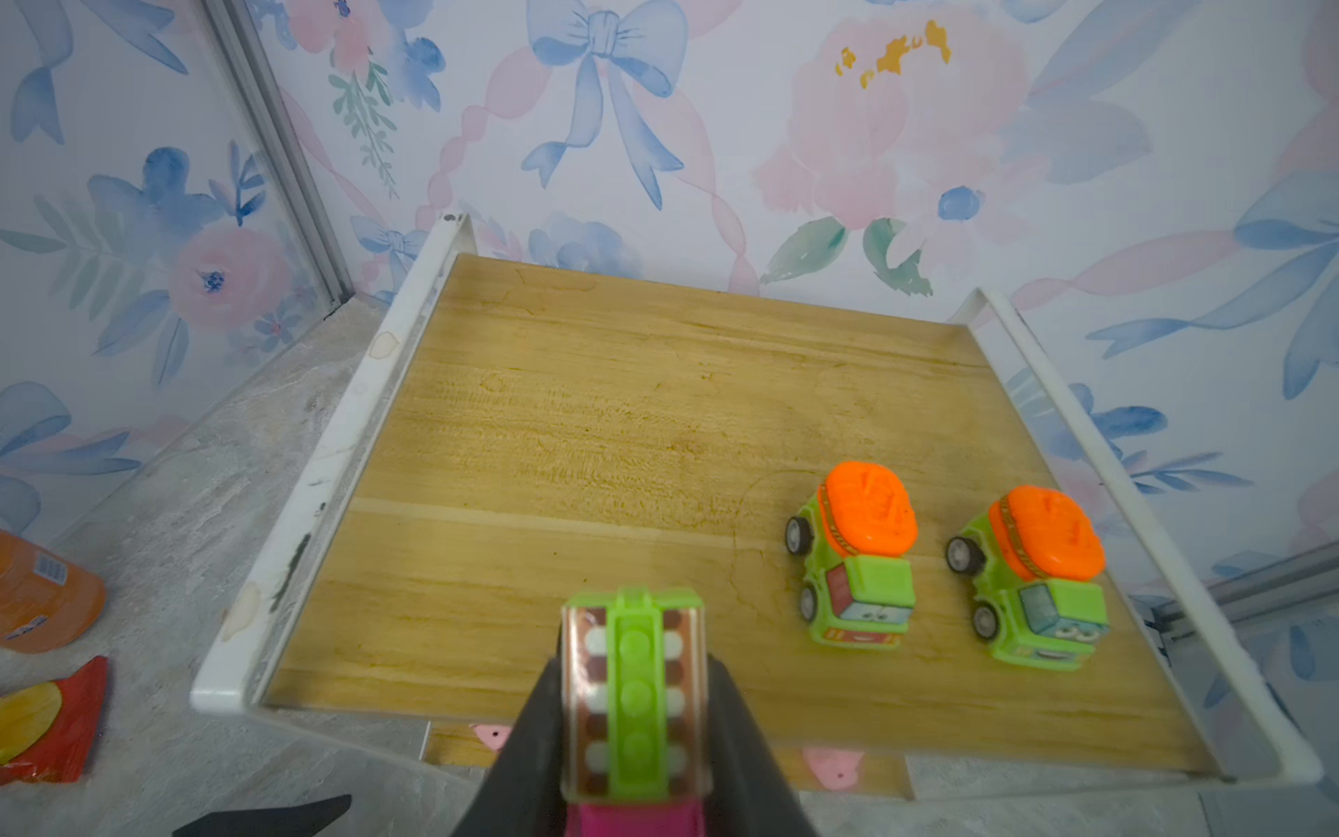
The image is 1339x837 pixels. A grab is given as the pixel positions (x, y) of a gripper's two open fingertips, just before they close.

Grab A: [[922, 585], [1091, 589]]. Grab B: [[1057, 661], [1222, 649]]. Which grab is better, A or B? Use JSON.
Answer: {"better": "A", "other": "finger_hits_object"}

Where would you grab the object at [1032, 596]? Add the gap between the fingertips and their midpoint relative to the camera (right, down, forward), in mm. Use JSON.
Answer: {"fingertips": [[942, 484], [1078, 730]], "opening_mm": 80, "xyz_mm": [130, 57, 166]}

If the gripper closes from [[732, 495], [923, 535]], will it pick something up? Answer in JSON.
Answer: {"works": true}

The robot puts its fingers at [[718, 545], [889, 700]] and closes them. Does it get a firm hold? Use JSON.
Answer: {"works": false, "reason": "slips"}

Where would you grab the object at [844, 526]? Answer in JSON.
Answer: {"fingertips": [[817, 481], [854, 671]]}

